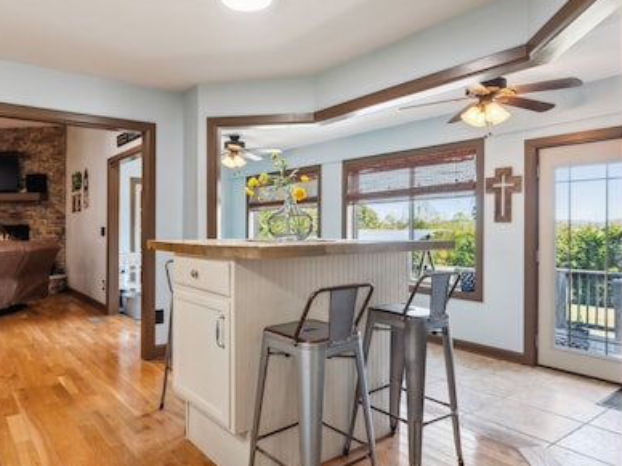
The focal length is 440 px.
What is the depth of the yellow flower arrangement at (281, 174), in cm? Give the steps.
Edges: (246, 178), (310, 178)
True size: about 37.2 cm
Apparent size = 310 - 246 = 64 px
Depth = focal length * true size / apparent size = 440 * 37.2 / 64 = 255.8 cm
